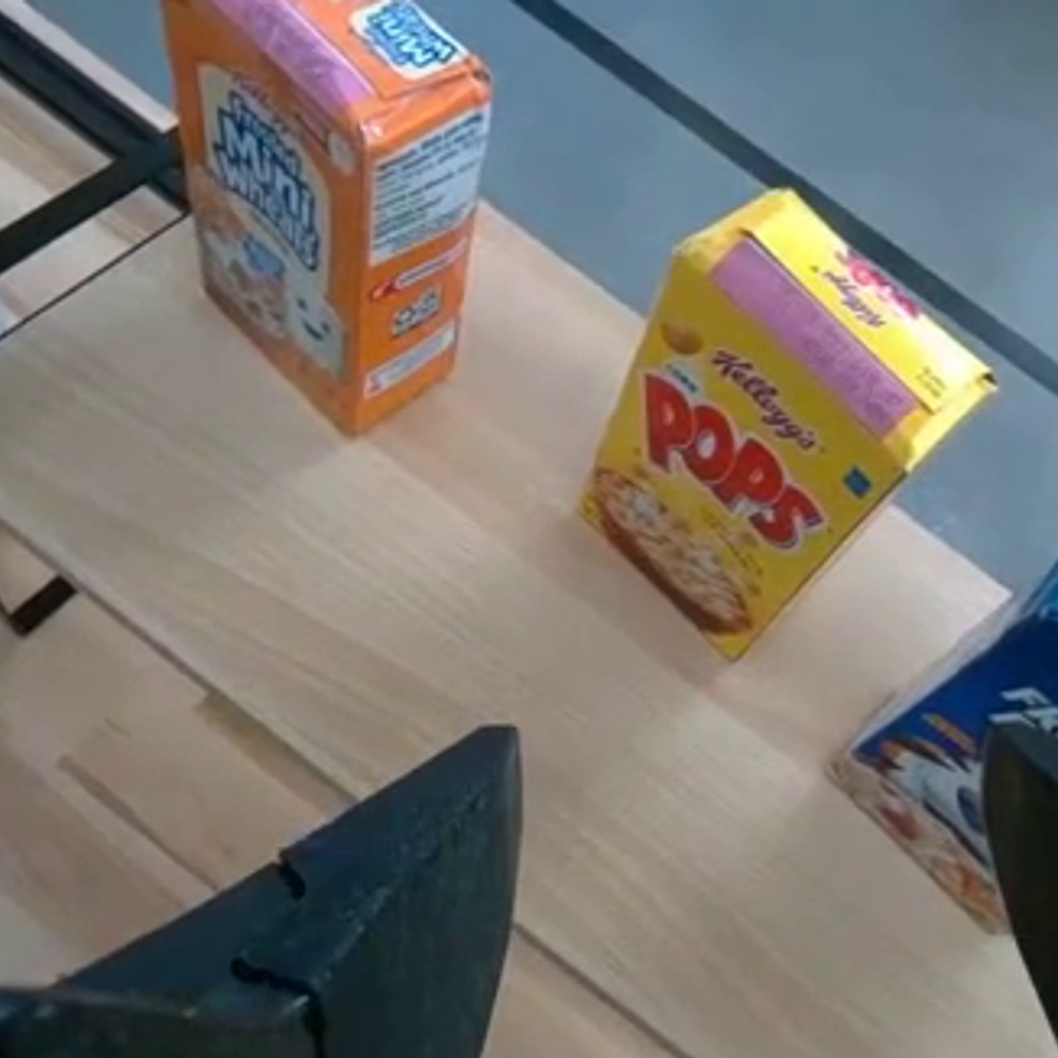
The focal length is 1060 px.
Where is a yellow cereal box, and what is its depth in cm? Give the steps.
Pixel: (799, 387)
Edges: (652, 319), (862, 517)
Apparent span = sqrt((862 - 652)^2 + (517 - 319)^2) = 289 px
True span ≈ 7.1 cm
Distance from the camera = focal length * true span / apparent span = 1060 * 7.1 / 289 = 26.0 cm
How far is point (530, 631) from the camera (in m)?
0.320
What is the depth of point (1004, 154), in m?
2.171
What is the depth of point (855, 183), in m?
2.001
